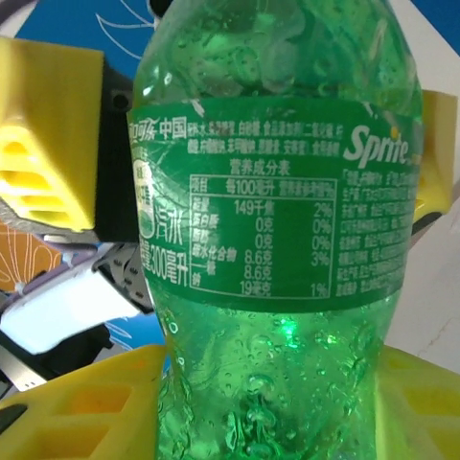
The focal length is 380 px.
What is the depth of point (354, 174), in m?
0.067
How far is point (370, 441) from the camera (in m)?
0.078
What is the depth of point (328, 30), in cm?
6.8
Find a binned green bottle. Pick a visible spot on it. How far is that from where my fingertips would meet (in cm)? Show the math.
Where the fingertips would meet: at (266, 364), depth ~ 9.4 cm
Binned green bottle: at (274, 119), depth ~ 6.3 cm
Forward = object depth - fingertip depth = 6.3 - 9.4 = -3.1 cm
Right of the fingertips ~ 0.1 cm
Down from the fingertips ~ -5.2 cm
Total distance = sqrt(forward**2 + right**2 + down**2) = sqrt((-3.1)**2 + 0.1**2 + (-5.2)**2) = 6.1 cm
